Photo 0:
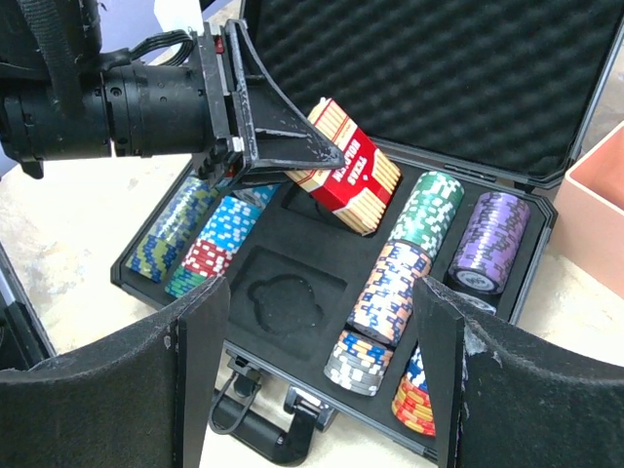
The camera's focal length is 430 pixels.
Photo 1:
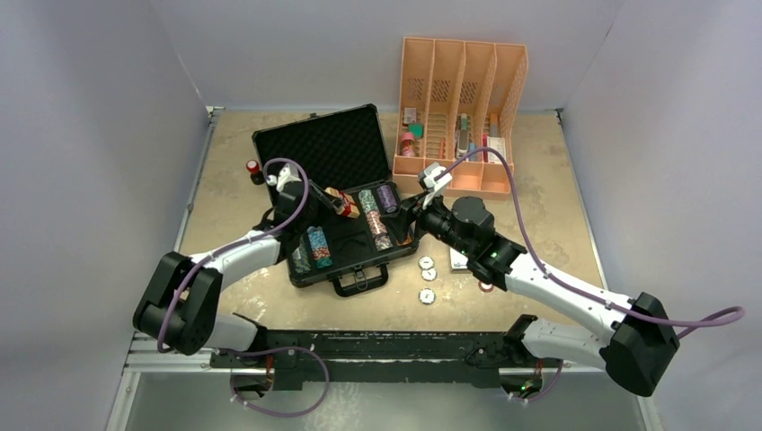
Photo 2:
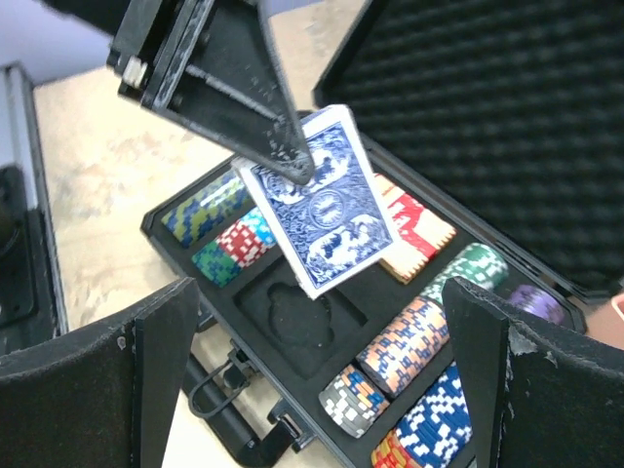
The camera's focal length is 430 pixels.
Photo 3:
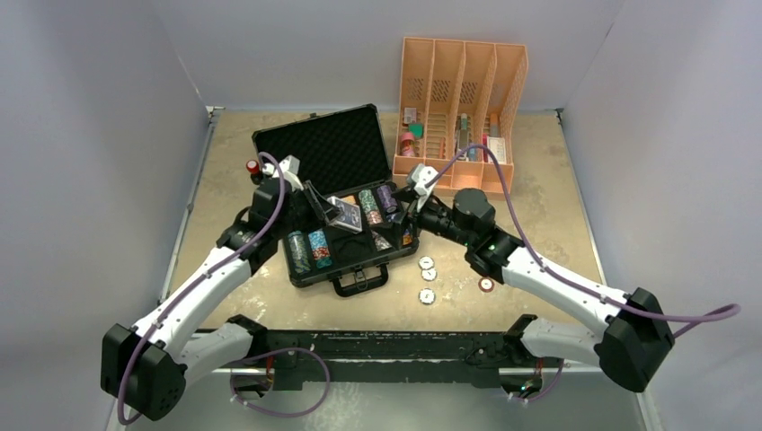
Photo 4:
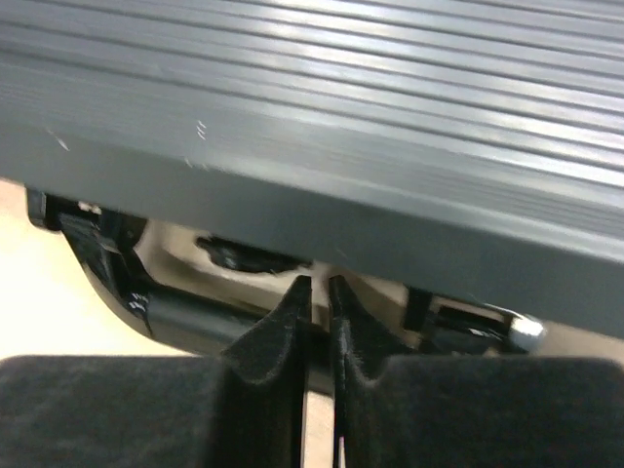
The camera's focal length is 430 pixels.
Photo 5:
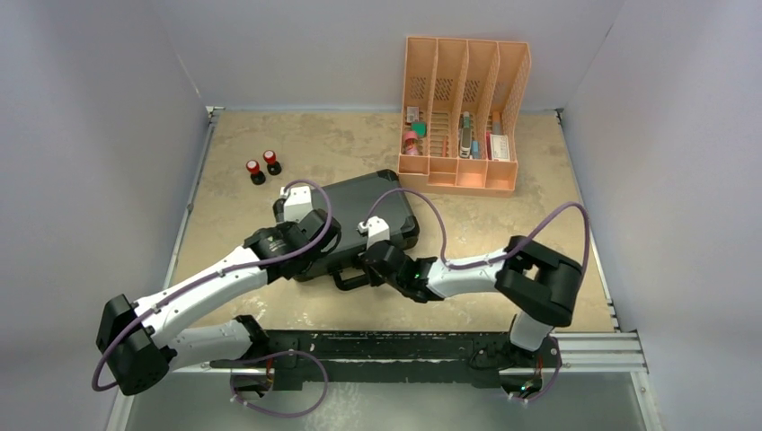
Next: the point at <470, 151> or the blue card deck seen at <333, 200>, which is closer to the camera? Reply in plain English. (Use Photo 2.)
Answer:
The blue card deck seen at <333, 200> is nearer.
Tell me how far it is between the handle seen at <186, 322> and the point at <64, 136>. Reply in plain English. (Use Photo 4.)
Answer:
Best guess: 86 mm.
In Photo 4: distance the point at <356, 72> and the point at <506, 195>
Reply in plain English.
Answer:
31 mm
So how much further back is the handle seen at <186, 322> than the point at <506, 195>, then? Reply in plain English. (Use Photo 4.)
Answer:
It's 87 mm deeper.
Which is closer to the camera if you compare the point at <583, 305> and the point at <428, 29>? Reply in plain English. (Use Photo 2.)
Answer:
It looks like the point at <583, 305> is nearer.
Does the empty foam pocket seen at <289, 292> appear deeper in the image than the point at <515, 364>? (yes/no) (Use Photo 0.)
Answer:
yes
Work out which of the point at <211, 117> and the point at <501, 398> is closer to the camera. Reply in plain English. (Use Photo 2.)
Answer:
Going with the point at <501, 398>.
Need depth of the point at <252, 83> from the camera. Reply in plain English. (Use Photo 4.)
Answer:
Maybe 74 mm.
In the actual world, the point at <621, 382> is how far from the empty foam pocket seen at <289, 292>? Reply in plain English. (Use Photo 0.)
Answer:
Around 317 mm.
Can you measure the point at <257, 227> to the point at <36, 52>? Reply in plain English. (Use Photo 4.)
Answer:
The distance is about 54 mm.
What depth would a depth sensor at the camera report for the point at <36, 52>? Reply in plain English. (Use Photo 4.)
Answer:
Maybe 82 mm.
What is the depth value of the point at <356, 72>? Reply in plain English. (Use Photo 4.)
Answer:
I'd say 70 mm.
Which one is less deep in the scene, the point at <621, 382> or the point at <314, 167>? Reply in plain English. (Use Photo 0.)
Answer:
The point at <621, 382> sits closer.
